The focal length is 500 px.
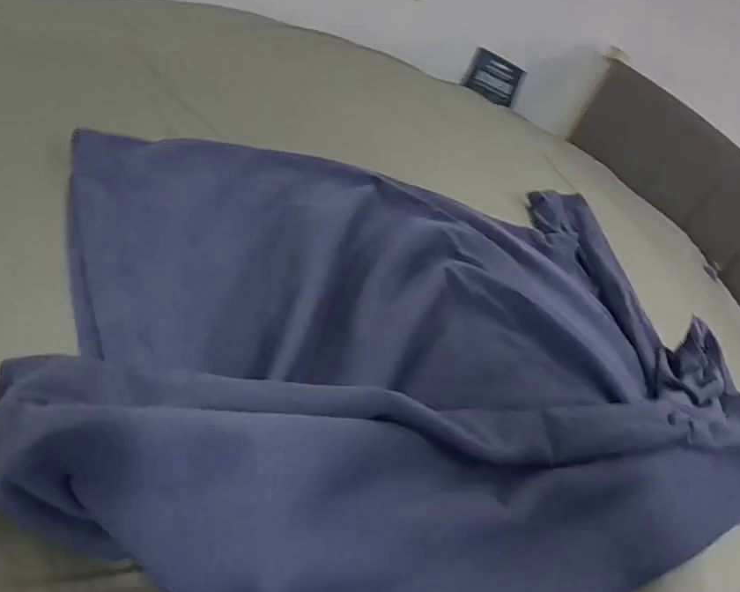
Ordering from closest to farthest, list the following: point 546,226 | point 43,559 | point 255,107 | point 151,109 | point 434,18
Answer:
point 43,559, point 151,109, point 255,107, point 546,226, point 434,18

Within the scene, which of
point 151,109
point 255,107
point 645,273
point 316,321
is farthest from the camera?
point 645,273

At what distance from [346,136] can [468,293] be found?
234 mm

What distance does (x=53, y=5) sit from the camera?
57.2cm

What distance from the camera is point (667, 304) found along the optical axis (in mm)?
661

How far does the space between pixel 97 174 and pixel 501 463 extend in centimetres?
26.6

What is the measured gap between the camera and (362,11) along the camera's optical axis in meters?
1.089

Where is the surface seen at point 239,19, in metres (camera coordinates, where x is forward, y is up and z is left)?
(0.822, 0.515, 0.201)

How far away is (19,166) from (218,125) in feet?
0.554

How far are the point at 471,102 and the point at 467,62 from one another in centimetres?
33.5

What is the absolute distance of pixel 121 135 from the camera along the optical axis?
0.303 metres

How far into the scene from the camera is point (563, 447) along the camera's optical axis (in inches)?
9.64

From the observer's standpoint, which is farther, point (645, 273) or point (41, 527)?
point (645, 273)

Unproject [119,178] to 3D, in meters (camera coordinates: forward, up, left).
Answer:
(0.266, 0.075, 0.140)

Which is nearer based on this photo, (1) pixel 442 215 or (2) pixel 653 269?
(1) pixel 442 215

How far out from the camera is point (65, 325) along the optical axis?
0.576 feet

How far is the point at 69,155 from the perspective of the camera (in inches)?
10.49

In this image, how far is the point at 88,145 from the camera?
10.88 inches

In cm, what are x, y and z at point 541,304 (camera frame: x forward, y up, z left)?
(34.1, -0.2, -11.9)

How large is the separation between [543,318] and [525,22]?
48.63 inches

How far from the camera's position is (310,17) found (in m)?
1.049

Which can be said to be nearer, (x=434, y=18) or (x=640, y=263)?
(x=640, y=263)

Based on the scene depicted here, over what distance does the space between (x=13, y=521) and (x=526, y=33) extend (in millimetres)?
1512
